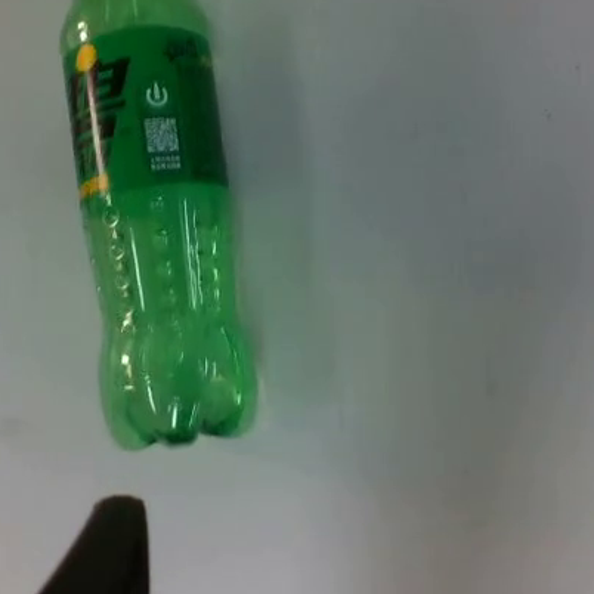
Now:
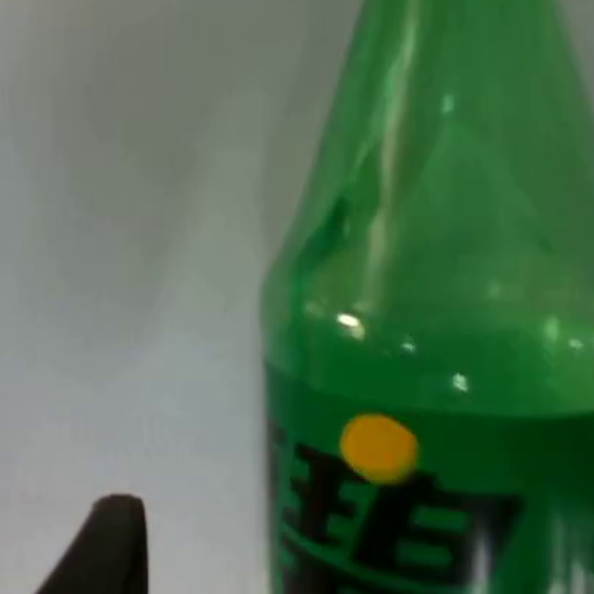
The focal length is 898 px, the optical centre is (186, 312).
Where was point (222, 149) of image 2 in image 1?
[63, 26]
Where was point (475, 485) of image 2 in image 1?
[113, 57]
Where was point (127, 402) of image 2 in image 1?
[33, 142]
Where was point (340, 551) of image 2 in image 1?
[80, 105]
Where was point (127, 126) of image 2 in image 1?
[24, 22]
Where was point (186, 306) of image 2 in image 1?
[54, 94]
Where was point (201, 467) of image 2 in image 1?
[68, 168]
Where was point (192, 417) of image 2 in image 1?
[62, 144]
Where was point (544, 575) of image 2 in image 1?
[142, 87]
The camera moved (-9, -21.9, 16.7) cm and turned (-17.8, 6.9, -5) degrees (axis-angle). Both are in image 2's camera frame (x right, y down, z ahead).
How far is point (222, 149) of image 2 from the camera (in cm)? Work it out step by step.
Same point in image 1: (63, 26)
Lens distortion: small
With the camera's turn undone = (63, 26) rotated by (17.8, -6.9, 5) degrees = (-37, -359)
Parallax in y = -359 - 149 = -508 px
Pixels from centre = -359 - 312 = -671 px
Depth = (focal length * move down - pixels from centre * move ahead) / parallax = (898 * (-21.9) - (-671) * 16.7) / (-508) = (-19666.2 - (-11205.7)) / (-508) = -8460.5 / (-508) = 16.7 cm
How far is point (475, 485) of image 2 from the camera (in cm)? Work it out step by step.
Same point in image 1: (113, 57)
Lens distortion: small
With the camera's turn undone = (113, 57) rotated by (17.8, -6.9, 5) degrees = (22, -306)
Parallax in y = -306 - 485 = -791 px
Pixels from centre = -306 - 312 = -618 px
Depth = (focal length * move down - pixels from centre * move ahead) / parallax = (898 * (-21.9) - (-618) * 16.7) / (-791) = (-19666.2 - (-10320.6)) / (-791) = -9345.6 / (-791) = 11.8 cm
